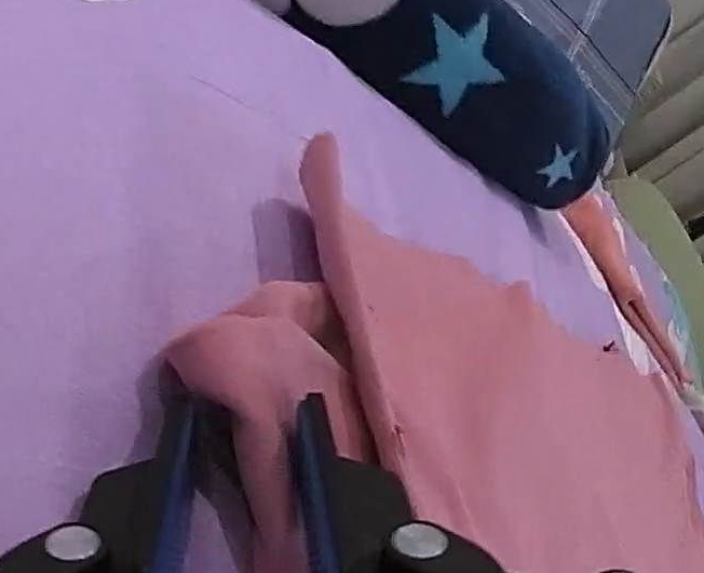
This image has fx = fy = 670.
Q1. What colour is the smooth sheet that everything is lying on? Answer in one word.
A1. Purple

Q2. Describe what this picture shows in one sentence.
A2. A gripper with two dark jaws is at a crumpled piece of pink fabric lying on a purple sheet, with a dark blue star-patterned cushion-like item behind it.

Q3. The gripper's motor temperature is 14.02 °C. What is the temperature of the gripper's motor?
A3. The gripper's motor is at 14.02 °C.

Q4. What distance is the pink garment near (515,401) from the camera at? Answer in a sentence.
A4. From the viewpoint of this photo, the pink garment near (515,401) is 0.235 m away.

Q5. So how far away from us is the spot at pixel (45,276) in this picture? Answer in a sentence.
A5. From the viewpoint of this photo, the spot at pixel (45,276) is 0.112 m away.

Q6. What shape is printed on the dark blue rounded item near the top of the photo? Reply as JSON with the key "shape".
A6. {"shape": "star"}

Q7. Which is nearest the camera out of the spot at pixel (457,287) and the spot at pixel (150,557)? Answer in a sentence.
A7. Measured from the camera, the closer of the spot at pixel (457,287) and the spot at pixel (150,557) is the spot at pixel (150,557).

